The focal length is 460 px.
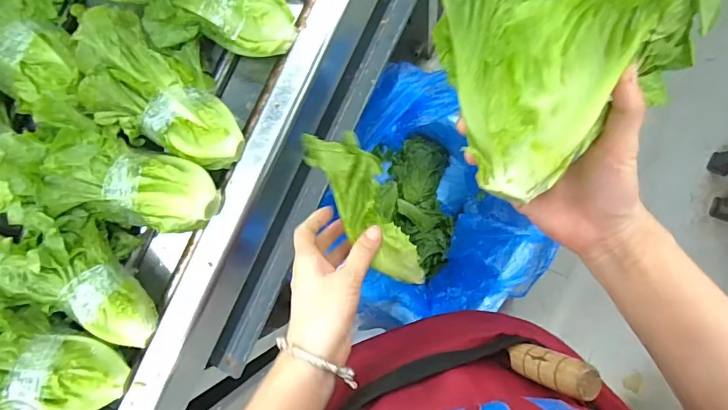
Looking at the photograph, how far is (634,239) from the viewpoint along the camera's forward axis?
0.942 feet

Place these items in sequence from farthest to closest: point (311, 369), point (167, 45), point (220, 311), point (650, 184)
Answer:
point (650, 184) → point (220, 311) → point (167, 45) → point (311, 369)

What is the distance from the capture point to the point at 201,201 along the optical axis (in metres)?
0.482

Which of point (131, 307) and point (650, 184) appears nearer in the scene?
point (131, 307)

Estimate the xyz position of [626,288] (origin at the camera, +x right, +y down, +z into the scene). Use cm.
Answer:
(17.1, 5.4, 29.6)

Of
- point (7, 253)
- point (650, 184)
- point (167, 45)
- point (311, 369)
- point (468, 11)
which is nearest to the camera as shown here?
point (468, 11)

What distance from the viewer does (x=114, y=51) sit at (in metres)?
0.467

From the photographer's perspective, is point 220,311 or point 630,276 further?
point 220,311

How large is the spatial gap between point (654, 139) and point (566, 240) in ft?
3.862

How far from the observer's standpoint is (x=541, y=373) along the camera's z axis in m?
0.305

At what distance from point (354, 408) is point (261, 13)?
1.374ft

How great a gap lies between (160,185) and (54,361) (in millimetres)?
215

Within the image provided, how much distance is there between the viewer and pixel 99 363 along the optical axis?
19.61 inches

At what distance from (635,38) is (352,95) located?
51.6 centimetres

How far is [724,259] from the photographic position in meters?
1.163

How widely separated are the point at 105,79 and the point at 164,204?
0.137 meters

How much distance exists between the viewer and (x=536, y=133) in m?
0.252

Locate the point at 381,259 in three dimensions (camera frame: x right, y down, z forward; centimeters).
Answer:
(1.6, 4.9, 40.9)

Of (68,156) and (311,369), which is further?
(68,156)

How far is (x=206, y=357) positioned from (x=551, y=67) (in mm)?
555

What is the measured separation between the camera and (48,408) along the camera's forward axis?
47.4cm

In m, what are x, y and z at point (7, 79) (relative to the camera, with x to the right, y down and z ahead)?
(-0.397, -0.139, 0.507)

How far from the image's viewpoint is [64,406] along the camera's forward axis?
18.91 inches
